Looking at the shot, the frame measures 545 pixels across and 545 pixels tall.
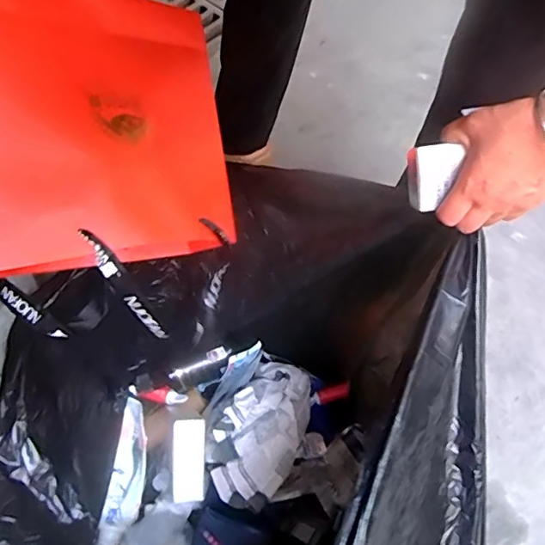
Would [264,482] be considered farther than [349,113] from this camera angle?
No

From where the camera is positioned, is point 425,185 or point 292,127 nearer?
point 425,185

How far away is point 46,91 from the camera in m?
0.445

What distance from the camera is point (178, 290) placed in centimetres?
68.2

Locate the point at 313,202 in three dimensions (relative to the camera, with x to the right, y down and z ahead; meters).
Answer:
(0.044, -0.076, 0.556)

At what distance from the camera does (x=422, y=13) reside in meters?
1.212

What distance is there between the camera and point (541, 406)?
2.652 ft

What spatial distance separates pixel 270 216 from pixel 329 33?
0.805m

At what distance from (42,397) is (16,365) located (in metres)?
0.059

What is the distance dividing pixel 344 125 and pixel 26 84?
30.30 inches

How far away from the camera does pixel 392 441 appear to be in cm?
37.1

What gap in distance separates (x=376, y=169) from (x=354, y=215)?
55.4cm

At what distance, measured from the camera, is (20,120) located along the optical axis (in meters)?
0.422

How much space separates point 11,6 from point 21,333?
1.052 feet

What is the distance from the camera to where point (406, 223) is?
50.8 centimetres

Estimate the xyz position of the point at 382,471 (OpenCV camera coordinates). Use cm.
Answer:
(7.7, 14.0, 36.2)

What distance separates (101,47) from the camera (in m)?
0.487

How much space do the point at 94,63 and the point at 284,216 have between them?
0.804 feet

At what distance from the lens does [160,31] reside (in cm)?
53.1

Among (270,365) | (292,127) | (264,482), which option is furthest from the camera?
(292,127)

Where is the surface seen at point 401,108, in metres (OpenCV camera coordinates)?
(0.276, -0.352, 1.106)

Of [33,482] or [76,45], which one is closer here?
[76,45]

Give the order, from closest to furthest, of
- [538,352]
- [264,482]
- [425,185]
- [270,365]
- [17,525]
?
[425,185], [17,525], [264,482], [270,365], [538,352]
